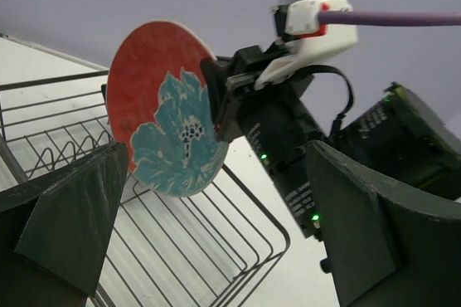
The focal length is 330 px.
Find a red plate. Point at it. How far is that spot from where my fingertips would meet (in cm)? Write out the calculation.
Where the fingertips would meet: pixel (216, 147), depth ≈ 14.9 cm
Red plate: pixel (157, 97), depth ≈ 41.1 cm
Forward = object depth − fingertip depth = 41.1 − 14.9 = 26.2 cm
Right of the fingertips ≈ -8.5 cm
Down from the fingertips ≈ -3.5 cm
Distance = √(forward² + right² + down²) = √(26.2² + (-8.5)² + (-3.5)²) = 27.8 cm
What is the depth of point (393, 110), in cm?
19.1
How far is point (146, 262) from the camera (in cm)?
44.2
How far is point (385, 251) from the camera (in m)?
0.079
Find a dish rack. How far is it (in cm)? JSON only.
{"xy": [202, 249], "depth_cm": 50.3}
